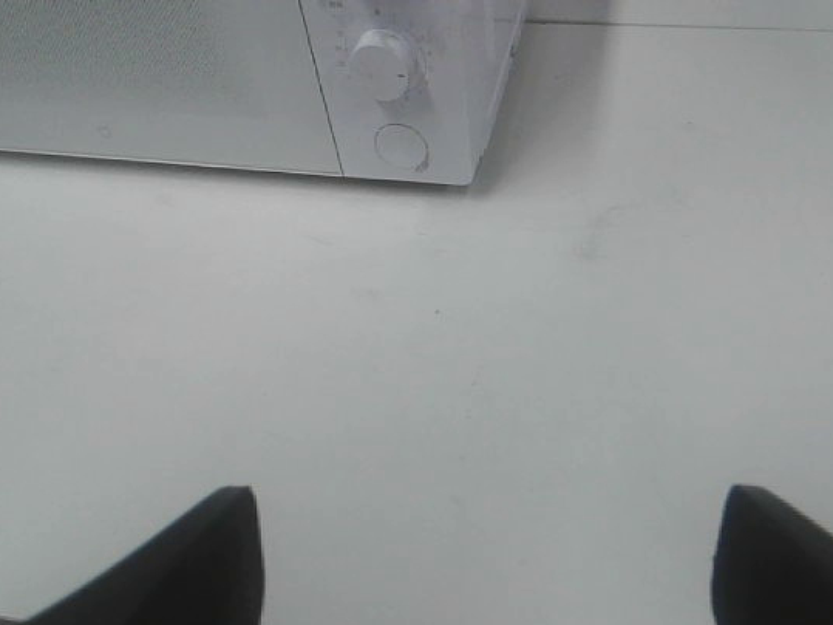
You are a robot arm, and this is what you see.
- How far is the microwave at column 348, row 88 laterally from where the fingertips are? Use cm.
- My estimate is 7.5 cm to the left.
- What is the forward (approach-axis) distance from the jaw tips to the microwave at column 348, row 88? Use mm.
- I'd say 402 mm.
